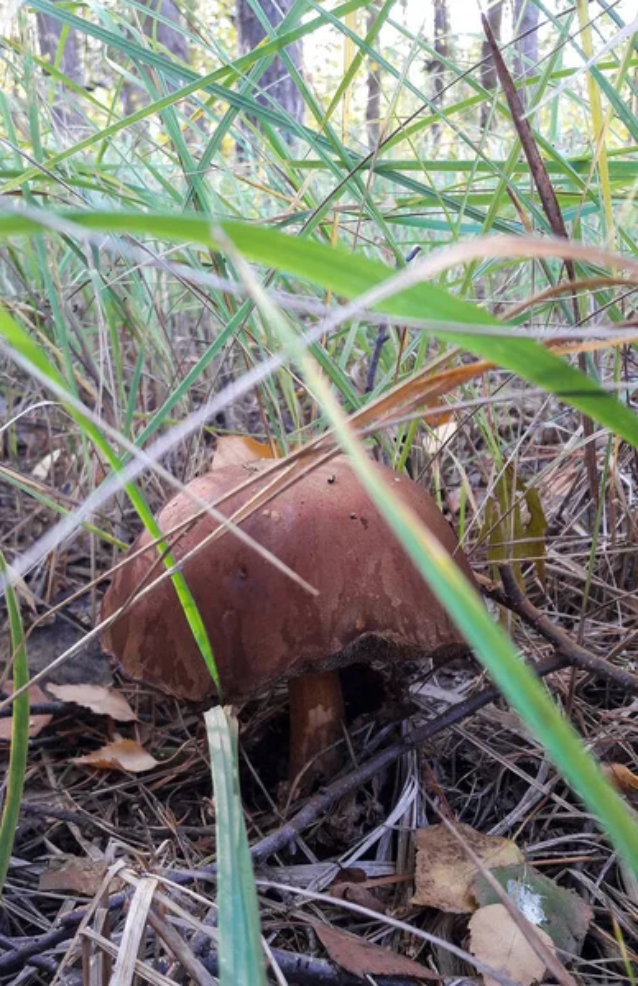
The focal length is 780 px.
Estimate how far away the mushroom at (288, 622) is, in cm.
18.7
